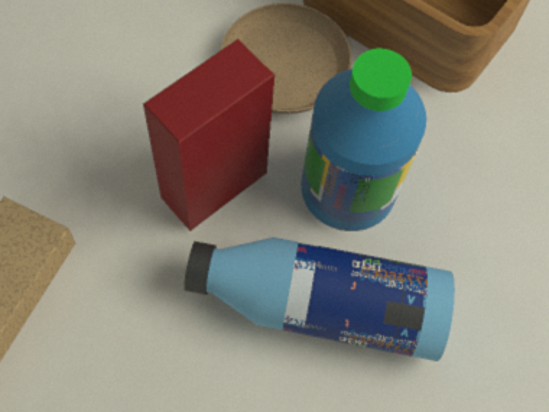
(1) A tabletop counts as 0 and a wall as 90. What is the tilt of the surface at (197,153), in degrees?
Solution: 90
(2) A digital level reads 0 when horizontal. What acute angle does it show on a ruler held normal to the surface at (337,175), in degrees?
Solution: 0
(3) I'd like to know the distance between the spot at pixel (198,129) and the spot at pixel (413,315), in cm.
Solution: 15.6
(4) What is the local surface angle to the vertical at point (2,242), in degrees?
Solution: 90
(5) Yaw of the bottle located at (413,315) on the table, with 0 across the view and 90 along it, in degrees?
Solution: 10
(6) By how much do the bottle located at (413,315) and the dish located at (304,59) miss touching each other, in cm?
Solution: 9.8
